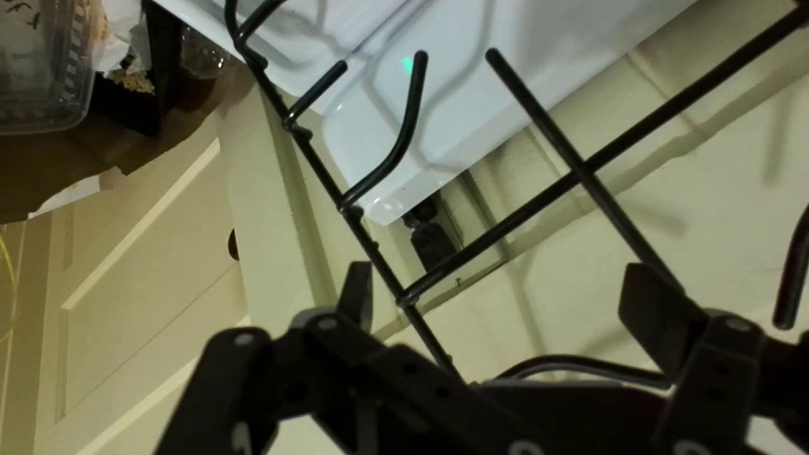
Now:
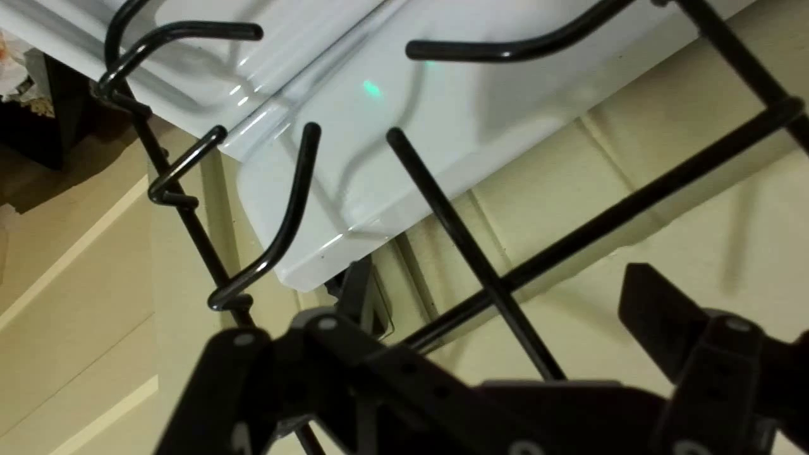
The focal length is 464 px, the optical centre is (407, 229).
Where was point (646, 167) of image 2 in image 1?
hidden
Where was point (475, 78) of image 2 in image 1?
[538, 20]
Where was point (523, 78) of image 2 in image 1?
[581, 16]
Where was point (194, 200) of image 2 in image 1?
[310, 132]
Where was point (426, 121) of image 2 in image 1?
hidden
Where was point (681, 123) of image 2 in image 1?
[722, 50]
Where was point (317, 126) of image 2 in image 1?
[425, 53]
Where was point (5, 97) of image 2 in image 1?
[106, 73]
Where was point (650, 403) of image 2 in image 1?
on the gripper
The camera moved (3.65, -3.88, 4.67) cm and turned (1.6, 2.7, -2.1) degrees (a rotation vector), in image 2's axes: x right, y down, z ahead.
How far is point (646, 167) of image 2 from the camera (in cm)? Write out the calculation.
In image 1: hidden, so can't triangulate
Depth ≈ 26.2 cm
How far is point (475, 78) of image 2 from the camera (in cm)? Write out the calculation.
In image 1: (538, 20)
Lens distortion: small
Corrected for the turn = (538, 20) rotated by (-1.6, -2.7, 2.1) degrees = (520, 42)
Shift in x = 520 - 475 = 45 px
Pixels from centre = 520 - 407 = 113 px
Depth = (focal length × move right - pixels from centre × move ahead) / shift = (464 × 3.65 - 113 × 4.67) / 45 = (1693.6 - 527.71) / 45 = 1165.89 / 45 = 25.9 cm
